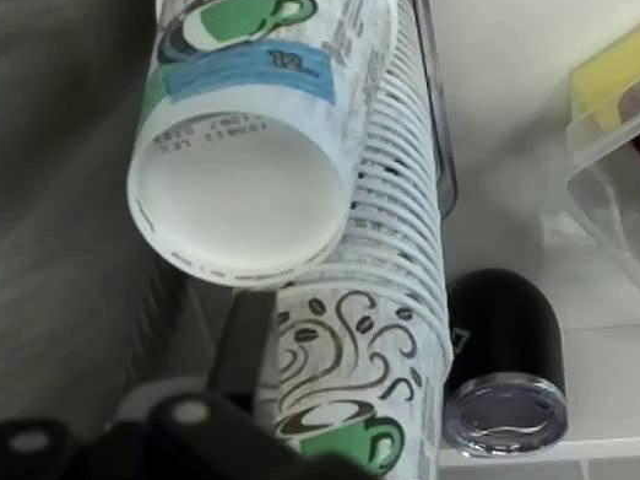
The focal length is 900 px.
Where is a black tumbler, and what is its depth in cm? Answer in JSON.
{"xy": [505, 343], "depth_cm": 58.4}
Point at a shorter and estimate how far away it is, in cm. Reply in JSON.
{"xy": [272, 65], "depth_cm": 24.0}
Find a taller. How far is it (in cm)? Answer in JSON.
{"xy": [356, 360], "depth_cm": 30.3}
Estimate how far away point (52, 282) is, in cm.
28.8
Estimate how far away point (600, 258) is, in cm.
63.9
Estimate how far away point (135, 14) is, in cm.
36.9
